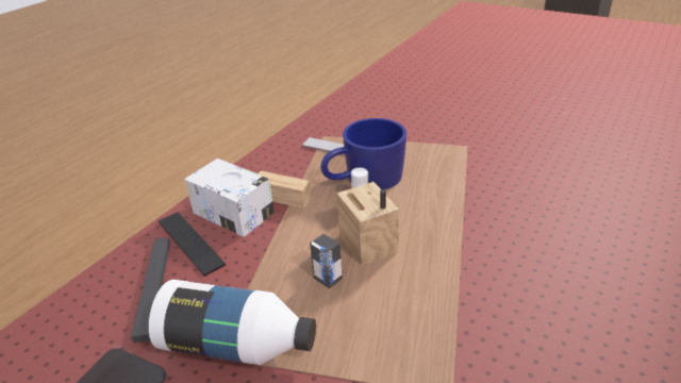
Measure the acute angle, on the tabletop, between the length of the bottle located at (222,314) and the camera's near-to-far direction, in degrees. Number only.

75

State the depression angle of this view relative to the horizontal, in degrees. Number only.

35

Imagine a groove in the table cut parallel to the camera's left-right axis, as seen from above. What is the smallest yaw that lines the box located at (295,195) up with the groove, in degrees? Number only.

23

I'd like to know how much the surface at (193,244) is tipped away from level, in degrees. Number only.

0

